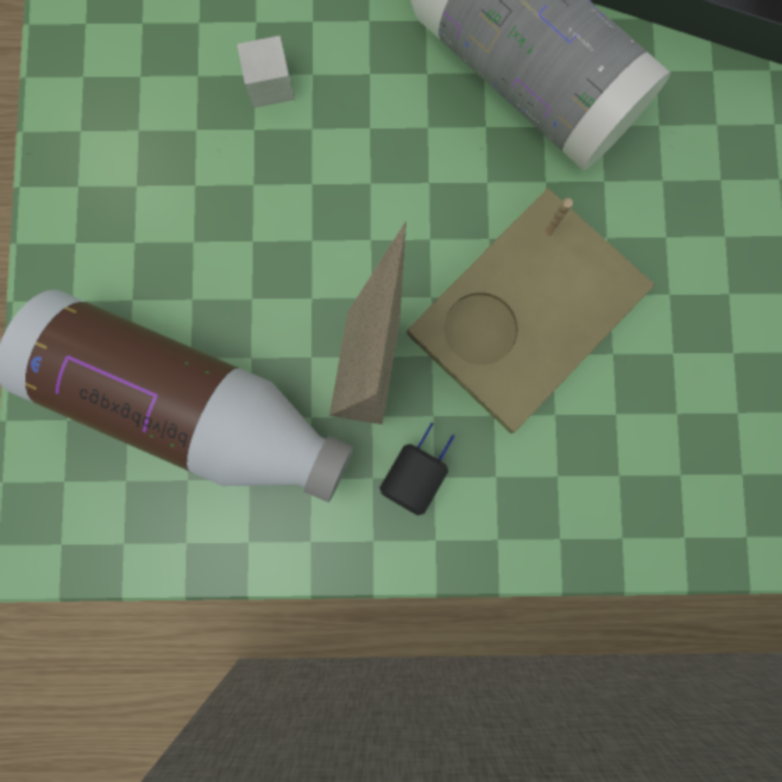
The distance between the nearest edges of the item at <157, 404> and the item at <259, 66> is 14.1 cm.
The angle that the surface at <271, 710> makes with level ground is 90 degrees.
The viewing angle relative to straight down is 7 degrees.
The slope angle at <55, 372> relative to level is 18 degrees.
